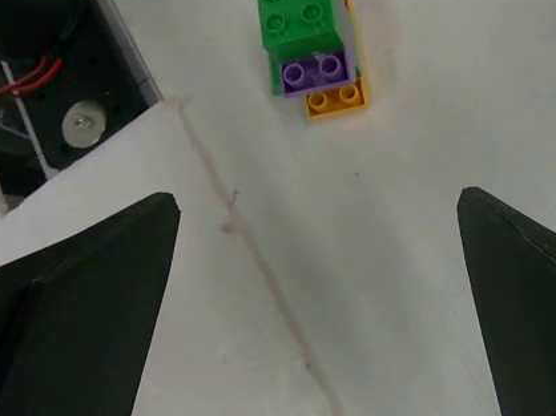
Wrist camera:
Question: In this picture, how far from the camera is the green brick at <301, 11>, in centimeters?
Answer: Around 21.2 centimeters

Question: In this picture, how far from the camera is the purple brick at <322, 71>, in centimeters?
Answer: Around 22.4 centimeters

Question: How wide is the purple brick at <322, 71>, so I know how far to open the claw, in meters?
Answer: Around 0.015 meters

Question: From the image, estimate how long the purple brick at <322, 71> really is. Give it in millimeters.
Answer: Around 31 millimeters

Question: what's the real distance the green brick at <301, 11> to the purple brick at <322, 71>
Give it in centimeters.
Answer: Around 2.7 centimeters

